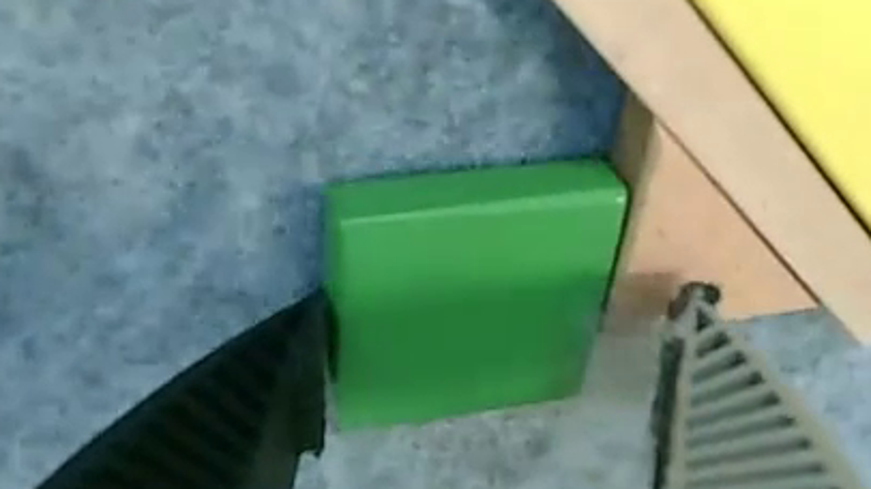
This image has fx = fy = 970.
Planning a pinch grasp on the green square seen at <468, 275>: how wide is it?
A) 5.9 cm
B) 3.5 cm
B
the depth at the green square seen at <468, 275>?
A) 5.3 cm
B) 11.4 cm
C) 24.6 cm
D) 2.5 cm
B
